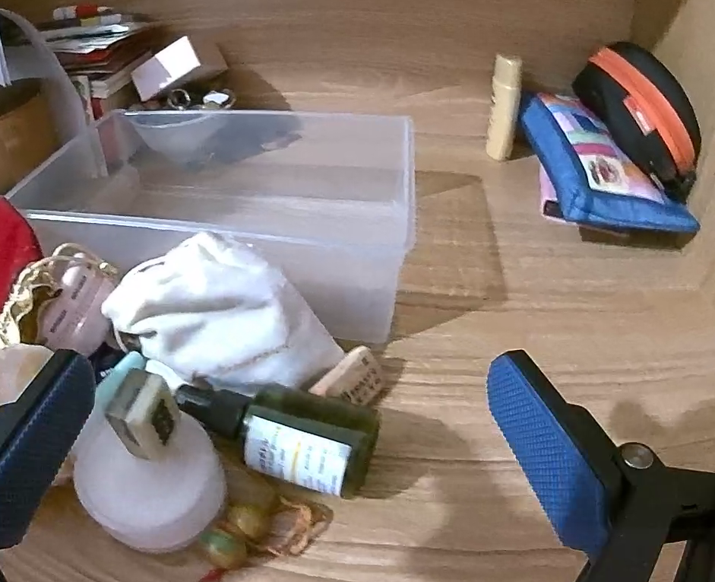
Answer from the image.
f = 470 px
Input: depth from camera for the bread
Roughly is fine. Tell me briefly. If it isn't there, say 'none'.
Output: none
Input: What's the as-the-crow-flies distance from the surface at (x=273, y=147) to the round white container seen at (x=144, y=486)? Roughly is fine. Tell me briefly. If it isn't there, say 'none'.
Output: approx 27 centimetres
